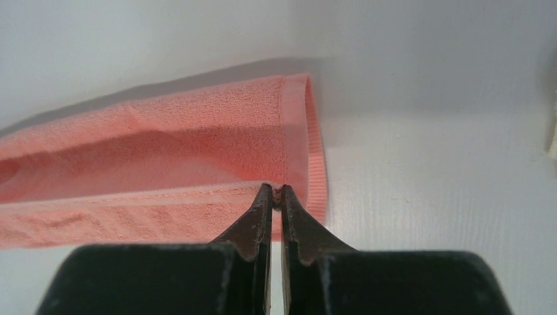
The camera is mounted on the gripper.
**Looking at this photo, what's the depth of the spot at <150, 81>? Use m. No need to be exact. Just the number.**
0.22

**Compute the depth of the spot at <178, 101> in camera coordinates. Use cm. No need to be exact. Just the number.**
20

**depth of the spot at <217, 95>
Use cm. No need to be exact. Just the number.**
19

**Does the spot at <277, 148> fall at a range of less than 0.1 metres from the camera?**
No.

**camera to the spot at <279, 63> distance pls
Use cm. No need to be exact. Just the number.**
19

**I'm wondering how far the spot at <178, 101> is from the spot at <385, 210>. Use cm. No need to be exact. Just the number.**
16

